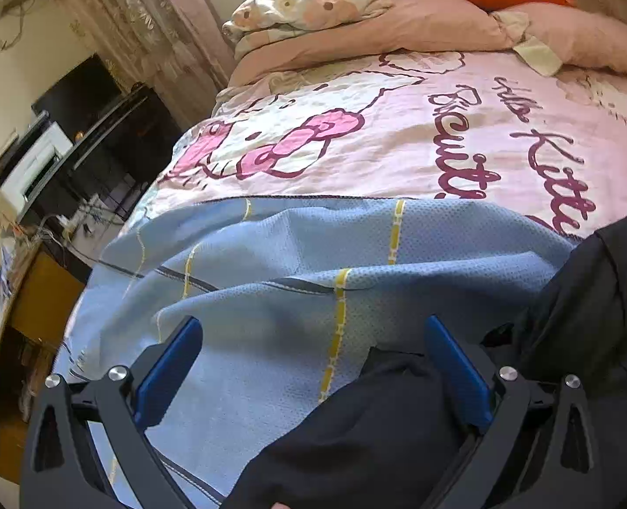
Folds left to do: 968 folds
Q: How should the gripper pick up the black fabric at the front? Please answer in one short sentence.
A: Pinch a loose fold gently and lift it slowly so it doesn't drag the cloth underneath.
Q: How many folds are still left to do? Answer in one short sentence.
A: There are 968 folds left to do.
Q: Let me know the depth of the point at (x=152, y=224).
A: Around 10.8 inches.
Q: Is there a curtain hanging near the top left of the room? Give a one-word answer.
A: Yes
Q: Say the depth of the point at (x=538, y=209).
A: Around 5.2 inches.
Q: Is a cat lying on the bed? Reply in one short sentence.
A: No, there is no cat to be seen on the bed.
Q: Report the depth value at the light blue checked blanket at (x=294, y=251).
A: Around 6.8 inches.
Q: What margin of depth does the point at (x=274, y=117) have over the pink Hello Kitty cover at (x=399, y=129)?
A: Around 5.5 inches.
